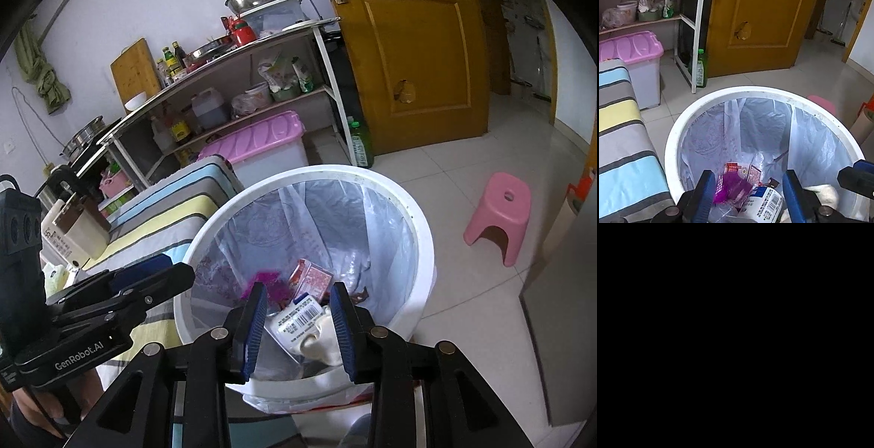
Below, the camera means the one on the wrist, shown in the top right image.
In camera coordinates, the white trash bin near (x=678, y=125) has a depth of 205 mm.
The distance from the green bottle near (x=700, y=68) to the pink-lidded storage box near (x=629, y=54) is 432 mm.
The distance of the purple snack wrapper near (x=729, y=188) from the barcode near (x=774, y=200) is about 63 mm.
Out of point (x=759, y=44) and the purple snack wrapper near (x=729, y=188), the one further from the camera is point (x=759, y=44).
